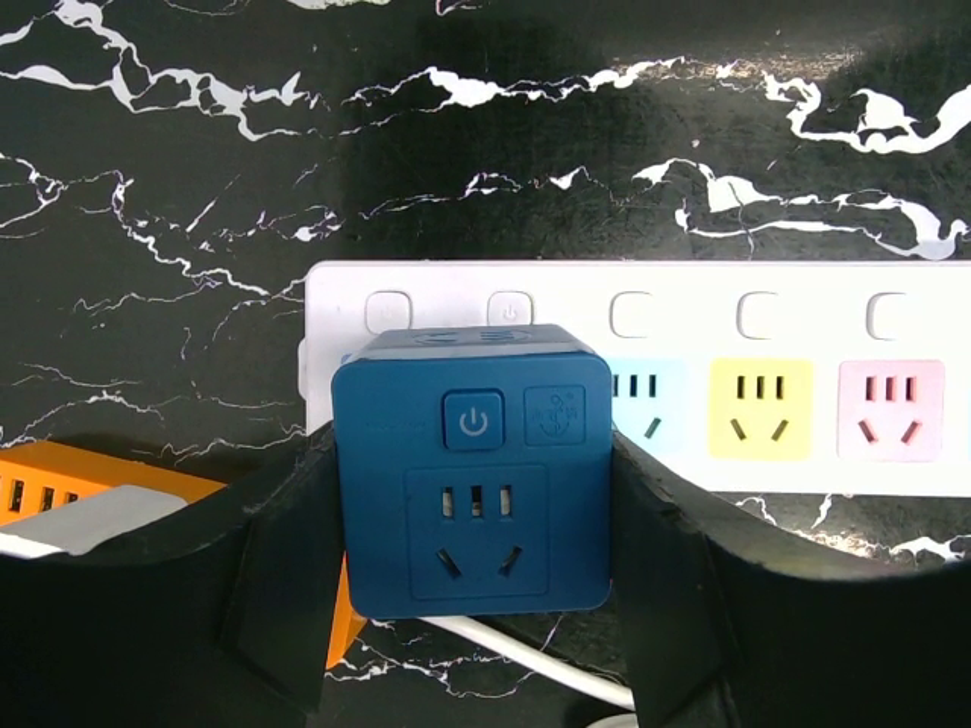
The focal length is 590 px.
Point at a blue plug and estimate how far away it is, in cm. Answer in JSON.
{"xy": [474, 436], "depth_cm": 12.3}
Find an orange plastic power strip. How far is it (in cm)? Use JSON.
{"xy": [46, 476], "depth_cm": 21.8}
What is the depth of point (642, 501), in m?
0.110
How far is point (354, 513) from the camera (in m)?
0.126
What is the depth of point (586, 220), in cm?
22.8
